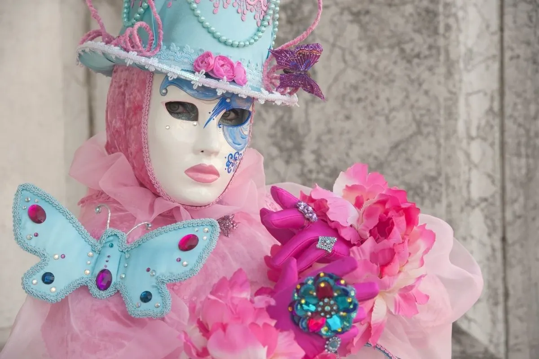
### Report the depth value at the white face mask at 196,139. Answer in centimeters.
115.5 centimeters

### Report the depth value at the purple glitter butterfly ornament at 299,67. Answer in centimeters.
118.9 centimeters

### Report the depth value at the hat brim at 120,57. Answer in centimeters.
113.9 centimeters

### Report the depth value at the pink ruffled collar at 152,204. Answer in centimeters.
118.9 centimeters

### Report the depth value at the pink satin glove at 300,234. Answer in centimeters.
110.3 centimeters

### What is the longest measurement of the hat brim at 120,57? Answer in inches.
13.3 inches

